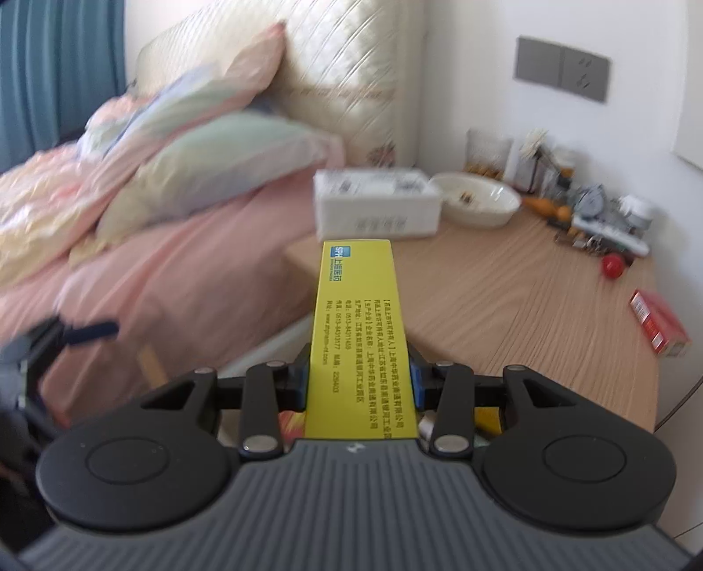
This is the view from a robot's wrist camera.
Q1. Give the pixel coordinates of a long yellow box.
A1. (360, 333)

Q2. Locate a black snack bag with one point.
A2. I can't tell, because I don't see any black snack bag.

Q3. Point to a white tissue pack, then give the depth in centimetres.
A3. (377, 204), 33.1 cm

